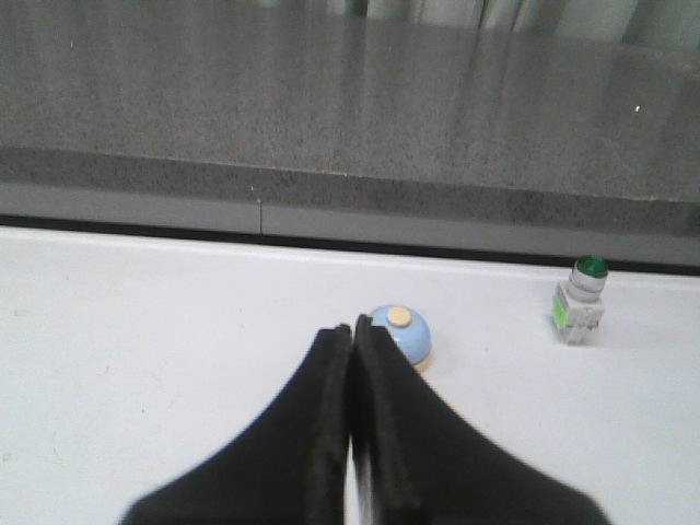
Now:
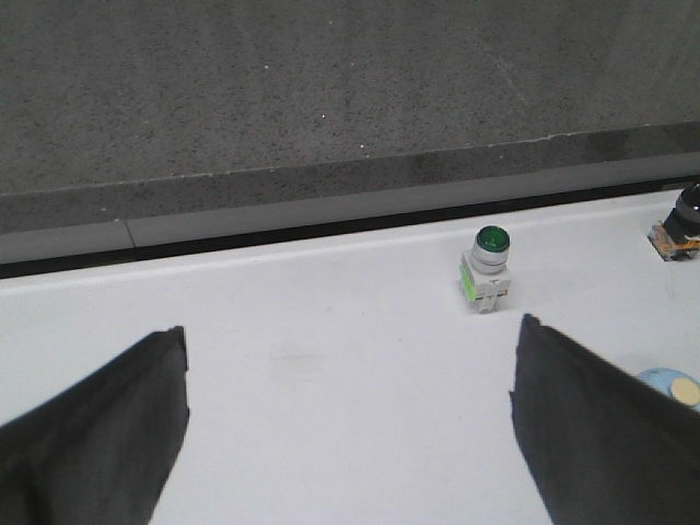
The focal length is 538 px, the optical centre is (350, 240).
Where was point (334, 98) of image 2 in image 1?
[454, 142]
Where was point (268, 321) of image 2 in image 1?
[368, 311]
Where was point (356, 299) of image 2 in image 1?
[449, 311]
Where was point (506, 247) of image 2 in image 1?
[604, 276]
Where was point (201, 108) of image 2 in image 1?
[342, 131]
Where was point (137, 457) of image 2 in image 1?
on the gripper
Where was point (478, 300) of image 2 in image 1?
[568, 327]
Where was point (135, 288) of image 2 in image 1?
[257, 264]
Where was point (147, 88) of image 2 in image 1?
[300, 112]
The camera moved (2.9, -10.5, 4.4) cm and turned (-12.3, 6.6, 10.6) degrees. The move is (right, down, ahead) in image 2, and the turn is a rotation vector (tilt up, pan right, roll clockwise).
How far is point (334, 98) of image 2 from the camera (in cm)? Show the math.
Match in image 1: (454, 142)
Lens distortion: small
With the camera's turn undone = (454, 142) rotated by (12.3, -6.6, -10.6) degrees = (364, 6)
Shift in y = 6 - 98 = -92 px
Pixels from centre = 6 - 240 = -234 px
Depth = (focal length * move down - pixels from centre * move ahead) / shift = (538 * (-10.5) - (-234) * 4.4) / (-92) = (-5649 - (-1029.6)) / (-92) = -4619.4 / (-92) = 50.2 cm
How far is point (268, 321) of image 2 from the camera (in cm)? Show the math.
Match in image 1: (368, 311)
Lens distortion: small
With the camera's turn undone = (368, 311) rotated by (12.3, -6.6, -10.6) degrees = (308, 197)
Shift in y = 197 - 321 = -124 px
Pixels from centre = 197 - 240 = -43 px
Depth = (focal length * move down - pixels from centre * move ahead) / shift = (538 * (-10.5) - (-43) * 4.4) / (-124) = (-5649 - (-189.2)) / (-124) = -5459.8 / (-124) = 44.0 cm
